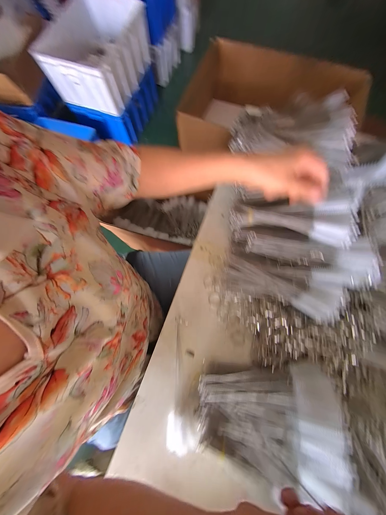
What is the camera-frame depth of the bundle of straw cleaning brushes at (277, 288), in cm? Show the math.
Edges: (225, 270), (344, 306)
Actual size across the line of sight ~ 22.8 cm
Size in pixels = sqrt((344 - 225)**2 + (306 - 270)**2) = 124 px
Focal length ~ 170 px
Distance from the camera = focal length * actual size / size in pixels = 170 * 22.8 / 124 = 31.3 cm
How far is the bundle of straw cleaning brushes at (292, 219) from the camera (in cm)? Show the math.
Edges: (231, 215), (358, 230)
Actual size across the line of sight ~ 23.8 cm
Size in pixels = sqrt((358 - 231)**2 + (230 - 215)**2) = 128 px
Distance from the camera = focal length * actual size / size in pixels = 170 * 23.8 / 128 = 31.6 cm
